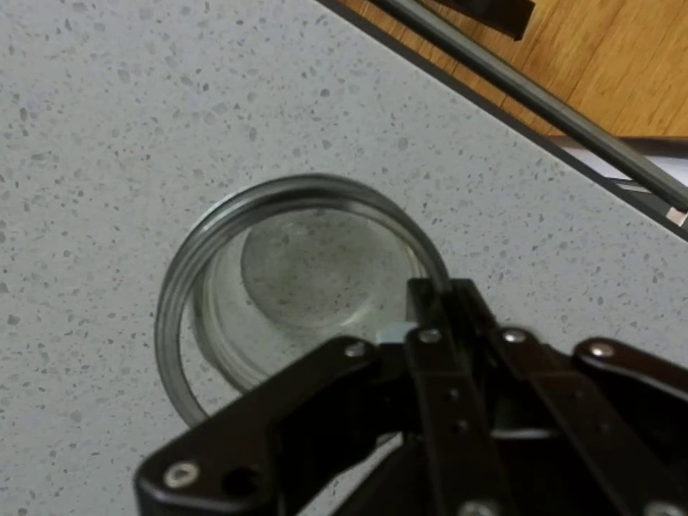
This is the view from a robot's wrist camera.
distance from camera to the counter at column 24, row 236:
21.3 centimeters
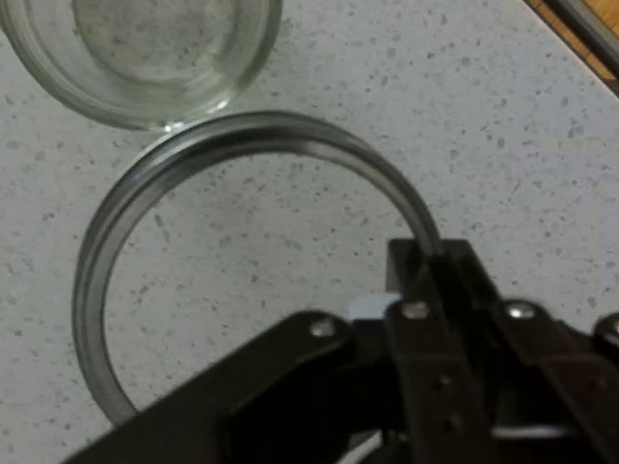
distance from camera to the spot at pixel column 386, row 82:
27.2 centimeters
